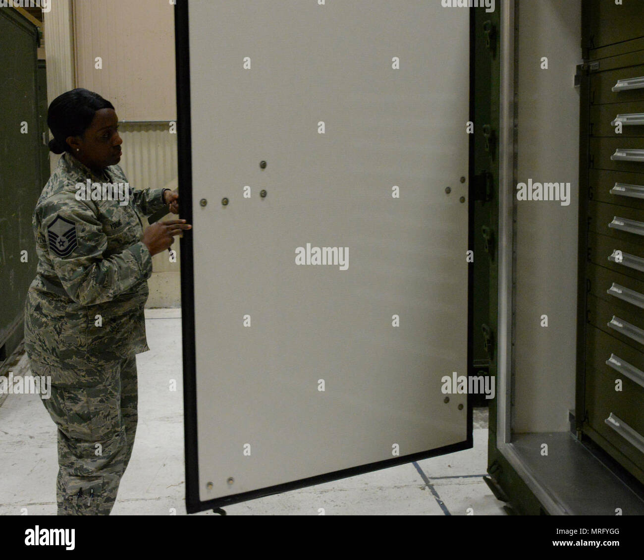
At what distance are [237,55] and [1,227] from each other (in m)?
3.14

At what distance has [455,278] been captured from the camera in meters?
2.89

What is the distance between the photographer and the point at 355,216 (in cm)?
269

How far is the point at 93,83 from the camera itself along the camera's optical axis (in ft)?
22.7

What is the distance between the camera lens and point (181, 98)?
239 cm

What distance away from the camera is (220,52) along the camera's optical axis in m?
2.41

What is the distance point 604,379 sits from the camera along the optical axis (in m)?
2.95

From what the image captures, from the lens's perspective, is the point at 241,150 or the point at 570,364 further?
the point at 570,364

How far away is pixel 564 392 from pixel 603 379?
25 cm

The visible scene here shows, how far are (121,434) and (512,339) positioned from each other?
5.25 feet

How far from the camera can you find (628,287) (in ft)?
8.95

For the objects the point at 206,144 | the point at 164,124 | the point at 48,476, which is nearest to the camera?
the point at 206,144

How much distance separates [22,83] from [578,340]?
457 cm

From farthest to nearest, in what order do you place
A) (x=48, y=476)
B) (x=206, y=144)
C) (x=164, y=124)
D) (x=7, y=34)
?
(x=164, y=124) → (x=7, y=34) → (x=48, y=476) → (x=206, y=144)

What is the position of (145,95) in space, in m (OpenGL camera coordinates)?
(-1.68, 1.76, -6.97)

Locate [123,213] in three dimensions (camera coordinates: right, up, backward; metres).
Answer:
(-0.69, 0.23, -2.54)

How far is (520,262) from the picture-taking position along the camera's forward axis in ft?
9.98

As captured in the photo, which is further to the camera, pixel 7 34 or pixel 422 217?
pixel 7 34

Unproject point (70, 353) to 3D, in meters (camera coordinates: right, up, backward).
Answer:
(-0.85, -0.25, -2.47)

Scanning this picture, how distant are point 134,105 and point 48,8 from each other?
1102mm

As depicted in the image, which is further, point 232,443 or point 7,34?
point 7,34

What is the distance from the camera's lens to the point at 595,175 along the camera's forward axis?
9.62ft

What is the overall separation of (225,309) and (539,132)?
149cm
